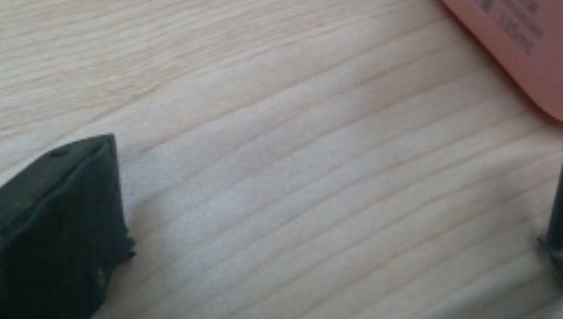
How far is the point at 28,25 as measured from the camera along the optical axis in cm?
12.2

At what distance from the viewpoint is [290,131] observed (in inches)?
4.28

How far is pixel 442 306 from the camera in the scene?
3.63 inches

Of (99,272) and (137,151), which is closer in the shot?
(99,272)

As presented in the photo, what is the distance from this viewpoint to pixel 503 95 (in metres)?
0.112

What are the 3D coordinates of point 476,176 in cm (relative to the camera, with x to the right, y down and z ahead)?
(4.2, 0.4, 10.3)

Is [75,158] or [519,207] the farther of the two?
[519,207]

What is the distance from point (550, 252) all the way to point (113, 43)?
0.355 ft

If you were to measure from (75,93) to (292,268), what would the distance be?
6.5cm

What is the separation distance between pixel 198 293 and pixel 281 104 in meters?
0.045

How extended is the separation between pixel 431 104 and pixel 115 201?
71mm

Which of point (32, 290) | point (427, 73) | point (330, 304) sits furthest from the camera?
point (427, 73)

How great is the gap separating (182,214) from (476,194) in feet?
0.201

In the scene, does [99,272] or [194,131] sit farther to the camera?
[194,131]

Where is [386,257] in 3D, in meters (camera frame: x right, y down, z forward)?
(0.021, 0.019, 0.096)

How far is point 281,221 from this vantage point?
3.93 inches

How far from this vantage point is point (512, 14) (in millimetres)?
99

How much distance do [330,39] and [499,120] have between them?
4.4cm

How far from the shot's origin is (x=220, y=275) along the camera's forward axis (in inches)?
3.75

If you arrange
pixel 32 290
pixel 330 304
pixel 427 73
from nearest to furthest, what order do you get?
1. pixel 32 290
2. pixel 330 304
3. pixel 427 73

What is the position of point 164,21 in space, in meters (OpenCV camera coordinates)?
(-0.029, -0.035, 0.122)

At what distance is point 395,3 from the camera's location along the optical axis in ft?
0.407

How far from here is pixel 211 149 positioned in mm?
107
